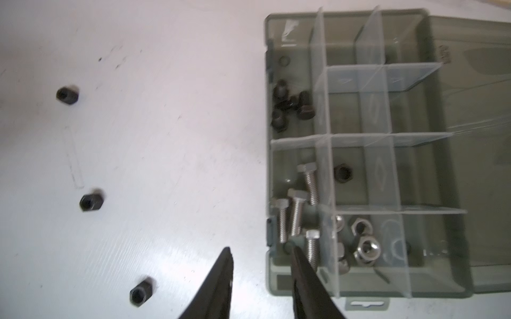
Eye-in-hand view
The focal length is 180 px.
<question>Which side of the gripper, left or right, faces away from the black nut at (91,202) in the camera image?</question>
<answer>right</answer>
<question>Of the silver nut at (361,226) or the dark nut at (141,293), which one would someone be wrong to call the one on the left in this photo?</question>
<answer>the silver nut</answer>
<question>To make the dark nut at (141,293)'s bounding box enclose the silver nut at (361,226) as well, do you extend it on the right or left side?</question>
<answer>right</answer>
